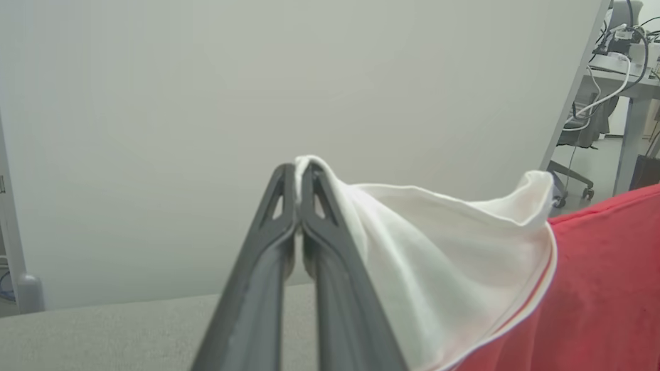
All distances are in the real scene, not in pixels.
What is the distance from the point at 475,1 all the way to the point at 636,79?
144.3cm

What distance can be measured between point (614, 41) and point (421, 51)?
4.822ft

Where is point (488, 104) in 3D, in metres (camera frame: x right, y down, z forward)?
(0.353, -0.183, 0.813)

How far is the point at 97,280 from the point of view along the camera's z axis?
0.671 meters

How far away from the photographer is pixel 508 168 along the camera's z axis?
92.7 cm

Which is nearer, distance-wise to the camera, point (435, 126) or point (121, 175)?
point (121, 175)

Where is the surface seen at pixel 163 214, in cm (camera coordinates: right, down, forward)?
(-32.6, 5.8, 65.5)

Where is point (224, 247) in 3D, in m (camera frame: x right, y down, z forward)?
(-0.227, 0.133, 0.737)

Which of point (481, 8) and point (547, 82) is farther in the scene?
point (547, 82)

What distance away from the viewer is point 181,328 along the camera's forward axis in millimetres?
452

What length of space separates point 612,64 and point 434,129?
134.8cm

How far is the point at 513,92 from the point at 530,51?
93 mm

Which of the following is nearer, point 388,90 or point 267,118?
point 267,118

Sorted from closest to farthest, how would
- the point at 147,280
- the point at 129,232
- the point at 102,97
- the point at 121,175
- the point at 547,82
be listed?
the point at 102,97, the point at 121,175, the point at 129,232, the point at 147,280, the point at 547,82

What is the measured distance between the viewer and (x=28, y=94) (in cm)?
47.8

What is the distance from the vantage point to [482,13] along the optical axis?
0.704 metres

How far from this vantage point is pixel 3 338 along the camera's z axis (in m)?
0.386

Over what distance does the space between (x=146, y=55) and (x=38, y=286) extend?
0.523m

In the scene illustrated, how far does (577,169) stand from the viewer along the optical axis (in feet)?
8.366

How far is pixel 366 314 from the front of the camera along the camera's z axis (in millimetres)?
65

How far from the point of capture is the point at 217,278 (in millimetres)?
766

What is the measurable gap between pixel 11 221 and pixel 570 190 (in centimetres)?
266.1

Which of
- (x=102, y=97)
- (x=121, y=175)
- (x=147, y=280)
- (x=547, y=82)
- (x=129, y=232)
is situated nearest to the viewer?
(x=102, y=97)
